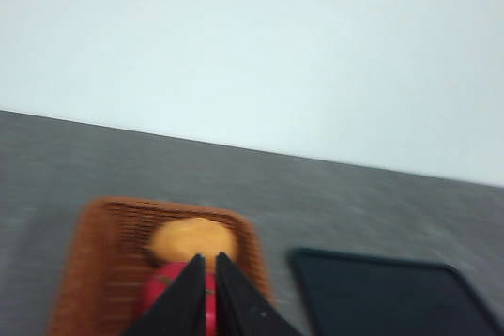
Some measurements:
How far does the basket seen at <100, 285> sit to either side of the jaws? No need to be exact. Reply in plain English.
Lining my fingers up with the basket seen at <100, 285> takes a sideways move of 113mm to the left.
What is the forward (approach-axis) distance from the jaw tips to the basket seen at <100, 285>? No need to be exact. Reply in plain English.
To be level with the basket seen at <100, 285>, the gripper must still advance 260mm.
